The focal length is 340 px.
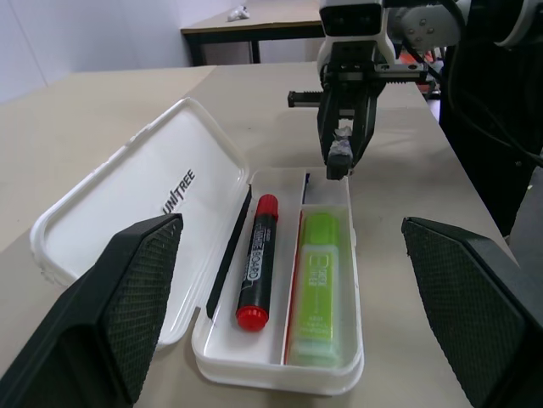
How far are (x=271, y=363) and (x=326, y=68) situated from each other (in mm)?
220

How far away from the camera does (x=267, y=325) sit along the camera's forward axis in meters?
0.184

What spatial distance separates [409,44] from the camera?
312 millimetres

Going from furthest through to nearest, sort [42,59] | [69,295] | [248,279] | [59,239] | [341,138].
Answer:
[42,59] → [341,138] → [248,279] → [59,239] → [69,295]

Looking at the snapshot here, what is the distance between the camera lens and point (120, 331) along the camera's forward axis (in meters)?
0.063

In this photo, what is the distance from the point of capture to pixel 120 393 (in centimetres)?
6.6

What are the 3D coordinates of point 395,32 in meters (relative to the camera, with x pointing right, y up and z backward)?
(0.116, 0.161, -0.308)

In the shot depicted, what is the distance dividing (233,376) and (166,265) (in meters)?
0.095

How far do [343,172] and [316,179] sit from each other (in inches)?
2.46

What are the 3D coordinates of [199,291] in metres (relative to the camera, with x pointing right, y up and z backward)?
(-0.041, -0.049, -0.192)

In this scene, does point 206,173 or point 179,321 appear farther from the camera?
point 206,173

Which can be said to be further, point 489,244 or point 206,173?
point 206,173

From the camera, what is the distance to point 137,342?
0.070 metres

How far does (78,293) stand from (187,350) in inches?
5.19

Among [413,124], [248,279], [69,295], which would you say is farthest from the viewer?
[413,124]

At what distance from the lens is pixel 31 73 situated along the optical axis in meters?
0.666

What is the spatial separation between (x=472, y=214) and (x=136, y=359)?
256 millimetres

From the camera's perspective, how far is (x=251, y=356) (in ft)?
0.553

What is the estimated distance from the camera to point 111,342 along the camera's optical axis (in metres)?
0.060

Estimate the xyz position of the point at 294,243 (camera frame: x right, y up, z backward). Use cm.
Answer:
(1.7, -2.7, -23.7)

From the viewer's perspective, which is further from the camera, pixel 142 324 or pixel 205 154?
pixel 205 154

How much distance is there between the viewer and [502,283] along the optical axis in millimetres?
62

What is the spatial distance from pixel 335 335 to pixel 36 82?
789mm
